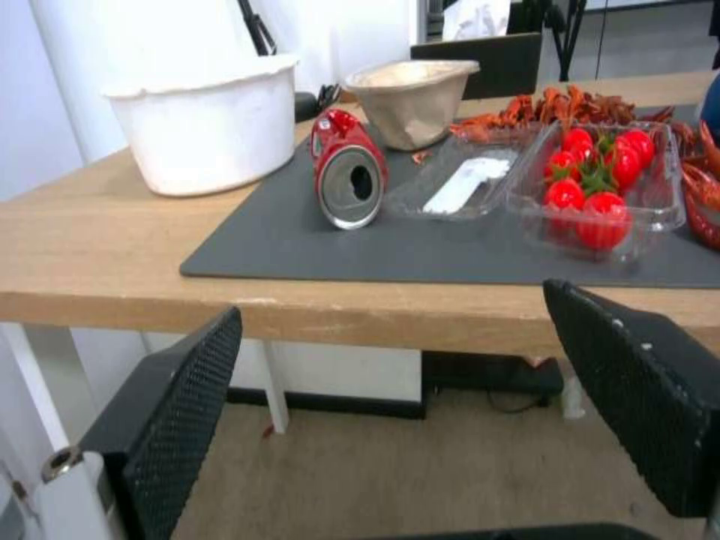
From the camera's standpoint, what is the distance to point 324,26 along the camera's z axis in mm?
780

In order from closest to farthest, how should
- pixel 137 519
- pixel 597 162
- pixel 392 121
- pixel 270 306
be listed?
pixel 137 519
pixel 270 306
pixel 597 162
pixel 392 121

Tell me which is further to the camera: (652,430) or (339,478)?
(339,478)

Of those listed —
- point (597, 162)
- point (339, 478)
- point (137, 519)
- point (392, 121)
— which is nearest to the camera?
point (137, 519)

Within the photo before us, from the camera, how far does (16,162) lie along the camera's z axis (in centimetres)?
80.2

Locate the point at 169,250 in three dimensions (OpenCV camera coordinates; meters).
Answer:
(-0.167, -0.016, 0.322)

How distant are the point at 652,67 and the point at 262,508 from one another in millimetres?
2955

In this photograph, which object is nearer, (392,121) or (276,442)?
(392,121)

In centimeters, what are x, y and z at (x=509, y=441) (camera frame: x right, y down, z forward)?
(44.2, 36.8, 106.5)

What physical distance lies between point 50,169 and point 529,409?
55.09 inches

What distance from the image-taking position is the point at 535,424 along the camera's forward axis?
1100 mm

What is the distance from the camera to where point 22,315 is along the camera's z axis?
300 millimetres

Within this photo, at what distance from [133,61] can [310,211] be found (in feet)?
2.671

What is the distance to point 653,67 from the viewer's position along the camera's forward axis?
2.346 m

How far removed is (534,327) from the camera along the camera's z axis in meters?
0.207

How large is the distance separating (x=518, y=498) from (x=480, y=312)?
2.977ft

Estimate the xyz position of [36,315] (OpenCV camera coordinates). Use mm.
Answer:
(-264, 26, 297)

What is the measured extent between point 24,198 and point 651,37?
10.171ft

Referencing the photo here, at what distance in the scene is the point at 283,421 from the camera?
1190 millimetres

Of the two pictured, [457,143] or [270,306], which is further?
[457,143]

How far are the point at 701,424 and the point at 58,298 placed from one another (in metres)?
0.370

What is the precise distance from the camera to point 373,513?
95.3 centimetres

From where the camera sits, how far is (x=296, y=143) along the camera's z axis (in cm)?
55.9
